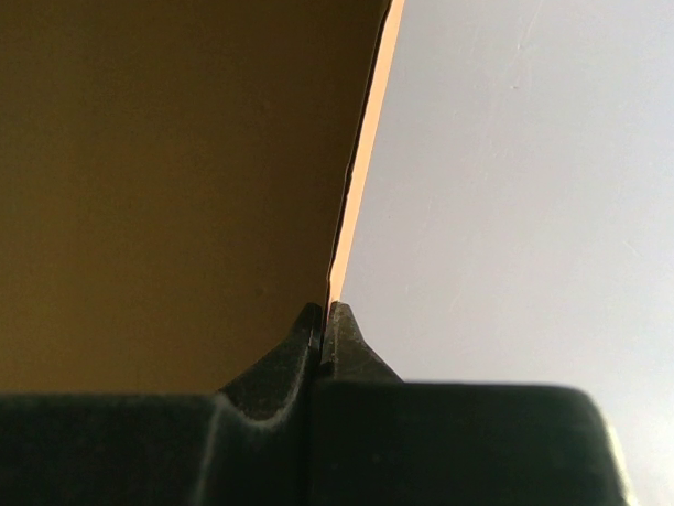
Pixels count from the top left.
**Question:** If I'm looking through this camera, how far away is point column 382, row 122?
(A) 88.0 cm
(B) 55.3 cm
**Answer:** B

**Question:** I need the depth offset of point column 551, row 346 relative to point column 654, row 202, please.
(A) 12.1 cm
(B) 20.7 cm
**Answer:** A

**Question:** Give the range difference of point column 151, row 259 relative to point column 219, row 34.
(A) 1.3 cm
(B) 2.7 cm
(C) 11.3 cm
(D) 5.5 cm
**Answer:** B

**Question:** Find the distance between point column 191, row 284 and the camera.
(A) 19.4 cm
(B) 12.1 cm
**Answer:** A

